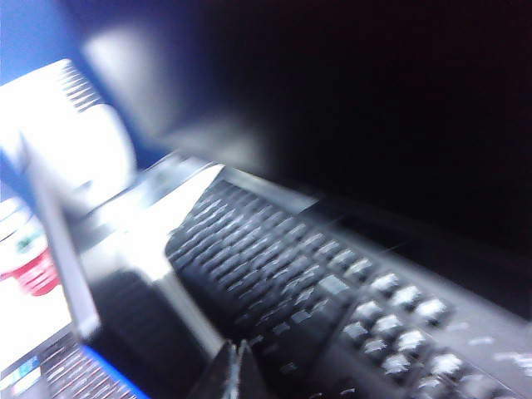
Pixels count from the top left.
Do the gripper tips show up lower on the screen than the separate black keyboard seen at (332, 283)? Yes.
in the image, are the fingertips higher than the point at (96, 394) Yes.
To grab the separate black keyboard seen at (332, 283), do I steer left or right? My answer: right.
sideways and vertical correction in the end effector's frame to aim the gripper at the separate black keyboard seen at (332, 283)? Move the gripper 0.058 m to the right and 0.149 m down.
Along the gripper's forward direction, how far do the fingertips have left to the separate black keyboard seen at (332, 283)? Approximately 0.176 m.
